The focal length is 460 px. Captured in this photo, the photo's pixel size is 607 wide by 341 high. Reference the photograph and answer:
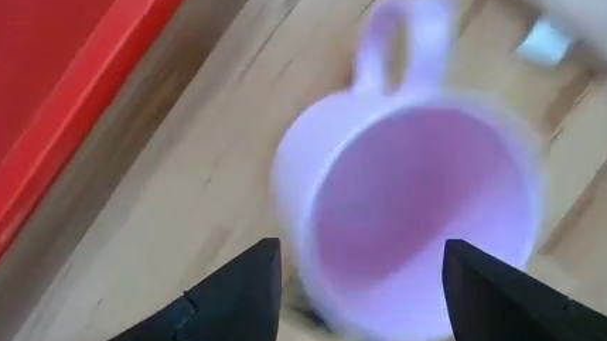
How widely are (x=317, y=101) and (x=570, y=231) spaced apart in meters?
0.18

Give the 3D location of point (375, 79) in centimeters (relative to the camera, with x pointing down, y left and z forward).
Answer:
(-4.1, -3.3, 21.0)

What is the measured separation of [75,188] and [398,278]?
5.96 inches

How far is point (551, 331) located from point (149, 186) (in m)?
0.19

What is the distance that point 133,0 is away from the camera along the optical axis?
0.19 meters

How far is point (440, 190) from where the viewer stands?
0.657ft

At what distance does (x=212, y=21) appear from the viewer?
21.0 cm

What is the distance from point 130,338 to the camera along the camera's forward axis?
64mm

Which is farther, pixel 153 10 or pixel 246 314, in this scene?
pixel 153 10

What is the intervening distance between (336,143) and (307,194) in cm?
1.8

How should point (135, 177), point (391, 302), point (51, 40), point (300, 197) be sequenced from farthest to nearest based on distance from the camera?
point (135, 177) → point (51, 40) → point (391, 302) → point (300, 197)

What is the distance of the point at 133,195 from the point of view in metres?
0.22

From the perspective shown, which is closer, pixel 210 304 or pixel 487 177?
pixel 210 304

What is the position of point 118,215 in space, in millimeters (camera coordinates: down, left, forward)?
(22, 88, 222)

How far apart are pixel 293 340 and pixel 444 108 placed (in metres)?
0.17

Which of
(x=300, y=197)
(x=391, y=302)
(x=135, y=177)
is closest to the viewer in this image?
(x=300, y=197)

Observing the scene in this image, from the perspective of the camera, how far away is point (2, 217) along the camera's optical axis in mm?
190

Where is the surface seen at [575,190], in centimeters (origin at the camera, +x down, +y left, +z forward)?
(1.2, -16.6, 27.0)

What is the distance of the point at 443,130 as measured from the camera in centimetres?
17.1

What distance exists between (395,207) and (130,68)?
133 mm

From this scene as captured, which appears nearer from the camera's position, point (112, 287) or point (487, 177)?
point (487, 177)

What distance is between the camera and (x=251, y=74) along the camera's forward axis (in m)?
0.22

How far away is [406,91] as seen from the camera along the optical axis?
152 mm
